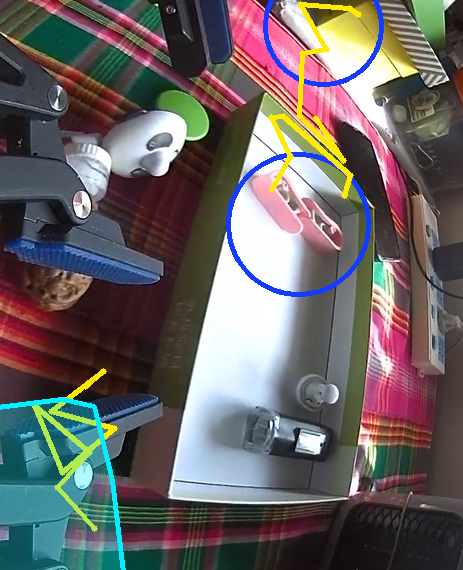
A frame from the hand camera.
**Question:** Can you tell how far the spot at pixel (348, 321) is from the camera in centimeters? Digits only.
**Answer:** 27.1

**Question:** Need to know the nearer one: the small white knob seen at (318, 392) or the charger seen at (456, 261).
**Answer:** small white knob

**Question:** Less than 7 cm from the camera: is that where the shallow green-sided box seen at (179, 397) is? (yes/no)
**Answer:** No.

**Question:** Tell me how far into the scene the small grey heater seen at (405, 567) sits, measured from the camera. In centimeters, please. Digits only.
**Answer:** 17.8

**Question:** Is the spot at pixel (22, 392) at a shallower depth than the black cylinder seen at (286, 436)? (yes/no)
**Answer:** Yes.

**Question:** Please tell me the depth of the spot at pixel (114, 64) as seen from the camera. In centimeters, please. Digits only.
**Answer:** 19.1

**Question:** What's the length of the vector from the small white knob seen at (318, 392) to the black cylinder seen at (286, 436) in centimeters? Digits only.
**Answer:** 4.3

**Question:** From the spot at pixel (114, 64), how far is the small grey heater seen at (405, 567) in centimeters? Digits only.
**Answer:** 38.6

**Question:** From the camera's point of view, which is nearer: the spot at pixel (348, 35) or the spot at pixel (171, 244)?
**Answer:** spot at pixel (171, 244)

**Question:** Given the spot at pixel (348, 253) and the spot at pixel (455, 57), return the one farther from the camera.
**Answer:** spot at pixel (455, 57)

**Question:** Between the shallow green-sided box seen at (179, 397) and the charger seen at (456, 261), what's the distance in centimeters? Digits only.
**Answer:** 44.2

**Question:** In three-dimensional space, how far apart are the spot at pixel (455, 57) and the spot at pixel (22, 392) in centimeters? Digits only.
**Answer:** 76.2

